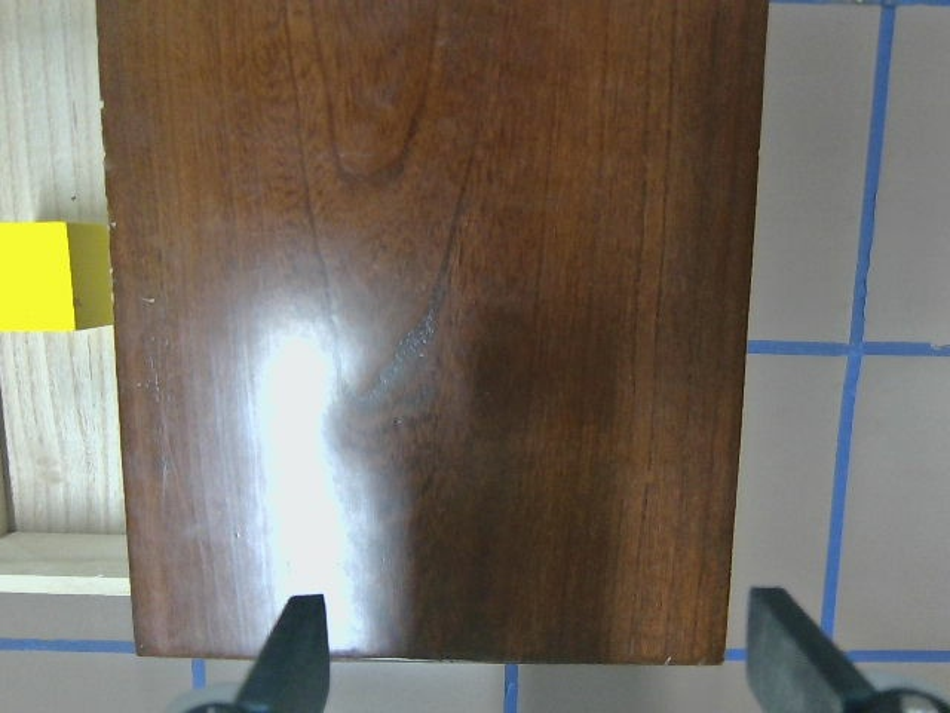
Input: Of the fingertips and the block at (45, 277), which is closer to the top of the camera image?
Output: The block at (45, 277).
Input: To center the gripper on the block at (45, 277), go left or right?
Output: Left.
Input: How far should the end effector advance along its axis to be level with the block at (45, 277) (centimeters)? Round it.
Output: 16 centimeters.
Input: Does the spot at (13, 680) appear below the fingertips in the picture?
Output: Yes.
